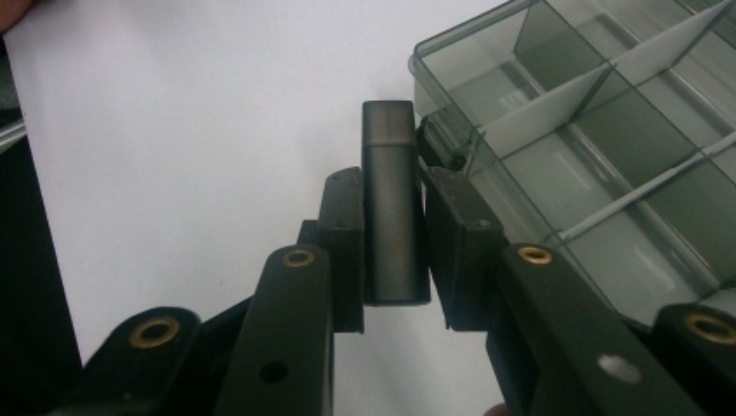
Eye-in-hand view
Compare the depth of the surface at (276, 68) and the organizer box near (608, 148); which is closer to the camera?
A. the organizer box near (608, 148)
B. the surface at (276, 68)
A
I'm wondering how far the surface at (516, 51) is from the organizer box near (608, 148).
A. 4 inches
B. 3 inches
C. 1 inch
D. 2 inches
B
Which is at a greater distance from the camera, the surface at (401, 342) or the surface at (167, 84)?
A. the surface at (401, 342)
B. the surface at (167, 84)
B
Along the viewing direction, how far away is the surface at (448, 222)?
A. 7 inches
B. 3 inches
B
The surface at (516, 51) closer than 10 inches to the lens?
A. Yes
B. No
A
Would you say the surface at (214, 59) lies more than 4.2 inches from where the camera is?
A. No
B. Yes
B
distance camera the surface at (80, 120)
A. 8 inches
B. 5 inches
A
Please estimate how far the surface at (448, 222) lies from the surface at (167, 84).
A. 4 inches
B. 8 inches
B
